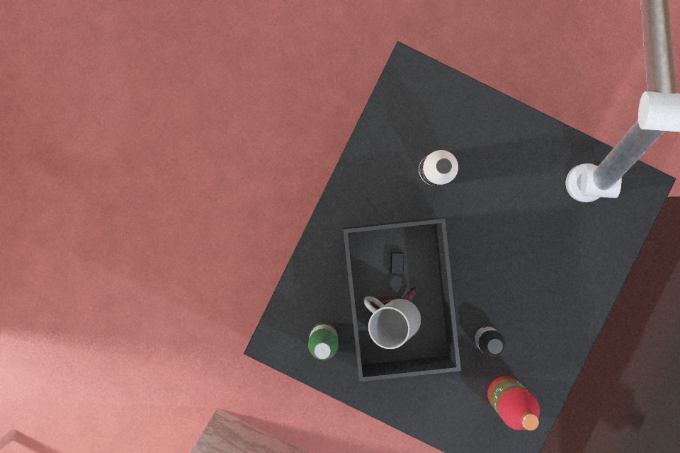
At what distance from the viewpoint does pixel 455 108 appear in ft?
7.488

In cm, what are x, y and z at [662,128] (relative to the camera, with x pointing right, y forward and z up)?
(51.7, 173.9, 15.7)

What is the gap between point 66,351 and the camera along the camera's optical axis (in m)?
2.908

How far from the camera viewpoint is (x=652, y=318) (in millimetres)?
2335

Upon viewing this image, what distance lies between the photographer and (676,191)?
114.22 inches

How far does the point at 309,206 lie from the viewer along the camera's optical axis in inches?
114.22

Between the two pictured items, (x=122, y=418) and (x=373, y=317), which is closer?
(x=373, y=317)

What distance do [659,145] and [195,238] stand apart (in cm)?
126.7

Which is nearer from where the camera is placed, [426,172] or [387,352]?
[426,172]

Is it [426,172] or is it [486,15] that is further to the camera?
[486,15]

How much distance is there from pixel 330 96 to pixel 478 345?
952mm

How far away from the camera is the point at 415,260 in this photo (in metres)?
2.285

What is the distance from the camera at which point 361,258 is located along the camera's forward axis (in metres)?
2.285

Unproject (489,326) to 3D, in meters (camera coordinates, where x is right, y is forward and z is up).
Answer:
(0.315, 2.278, -0.211)

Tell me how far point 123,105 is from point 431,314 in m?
1.107

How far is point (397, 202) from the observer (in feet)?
7.500

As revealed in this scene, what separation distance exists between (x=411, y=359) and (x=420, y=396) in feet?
0.265

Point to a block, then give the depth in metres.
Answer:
(397,263), 2.256 metres
